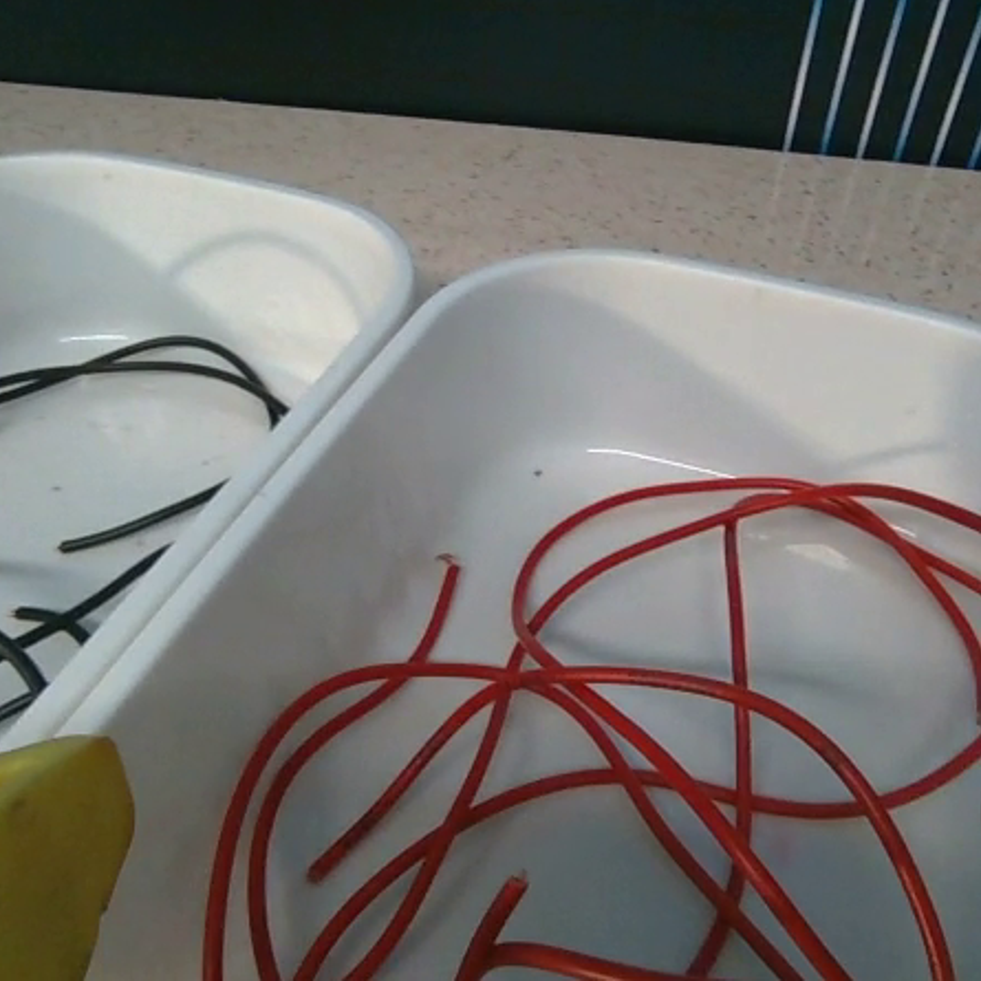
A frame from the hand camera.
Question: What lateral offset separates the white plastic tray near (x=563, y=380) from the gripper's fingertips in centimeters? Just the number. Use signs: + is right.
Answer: 0.3

